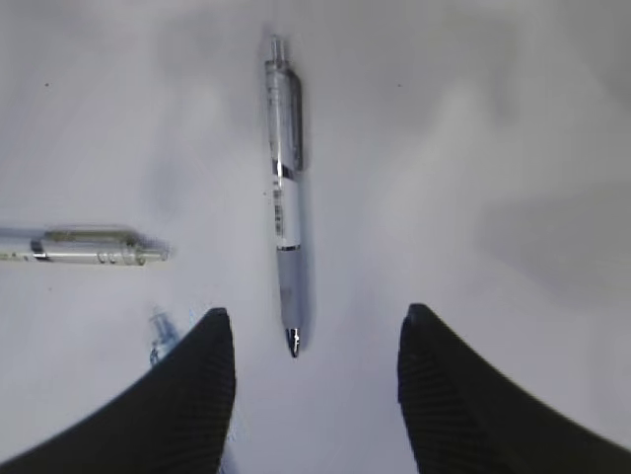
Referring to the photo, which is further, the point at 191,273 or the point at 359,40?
the point at 191,273

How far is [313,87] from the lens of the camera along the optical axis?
225mm

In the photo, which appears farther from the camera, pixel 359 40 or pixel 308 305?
pixel 308 305

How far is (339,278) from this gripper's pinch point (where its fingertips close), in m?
0.117

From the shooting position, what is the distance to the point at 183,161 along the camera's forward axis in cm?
23.3

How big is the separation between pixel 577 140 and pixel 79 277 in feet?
0.812

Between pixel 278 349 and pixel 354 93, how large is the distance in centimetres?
13.1

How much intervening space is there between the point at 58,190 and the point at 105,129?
3.9cm

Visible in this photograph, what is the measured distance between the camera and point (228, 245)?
0.238 metres

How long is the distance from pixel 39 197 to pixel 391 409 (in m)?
0.205

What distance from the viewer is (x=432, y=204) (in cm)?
22.9

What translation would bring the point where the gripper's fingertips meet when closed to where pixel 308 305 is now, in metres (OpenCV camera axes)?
(-0.003, 0.018, 0.120)

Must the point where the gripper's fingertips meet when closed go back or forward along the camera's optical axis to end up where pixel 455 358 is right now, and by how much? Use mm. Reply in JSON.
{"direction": "back", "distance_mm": 31}

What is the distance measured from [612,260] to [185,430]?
8.57 inches

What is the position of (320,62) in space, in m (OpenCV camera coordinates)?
(0.002, -0.072, 0.223)

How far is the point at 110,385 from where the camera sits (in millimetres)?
253

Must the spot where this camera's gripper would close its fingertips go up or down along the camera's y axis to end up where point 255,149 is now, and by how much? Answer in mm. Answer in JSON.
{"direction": "up", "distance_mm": 58}

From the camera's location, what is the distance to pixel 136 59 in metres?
0.228

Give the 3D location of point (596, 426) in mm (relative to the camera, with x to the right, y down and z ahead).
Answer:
(138, 103, 241)

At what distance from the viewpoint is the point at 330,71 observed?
223 mm

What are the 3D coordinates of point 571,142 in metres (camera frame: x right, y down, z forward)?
(0.115, -0.034, 0.221)

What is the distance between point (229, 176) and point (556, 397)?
7.61 inches

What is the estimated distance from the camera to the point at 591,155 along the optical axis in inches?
8.71

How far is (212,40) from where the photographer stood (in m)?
0.224
